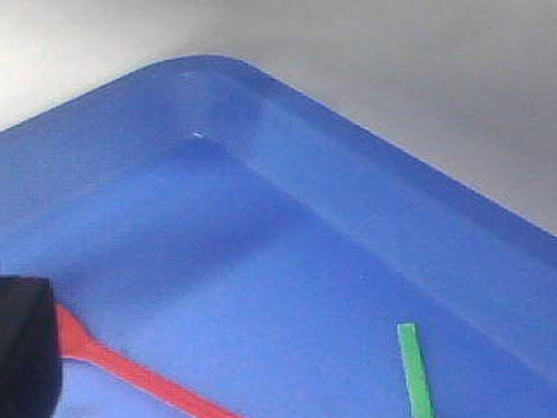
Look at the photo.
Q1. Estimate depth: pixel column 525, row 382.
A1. 25.6 centimeters.

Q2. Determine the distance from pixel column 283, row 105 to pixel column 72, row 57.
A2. 17.2 centimeters.

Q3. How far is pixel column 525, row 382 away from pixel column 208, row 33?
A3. 28.0 centimeters.

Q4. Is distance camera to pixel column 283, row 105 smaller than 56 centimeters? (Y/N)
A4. Y.

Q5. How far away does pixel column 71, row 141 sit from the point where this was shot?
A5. 33.8 centimeters.

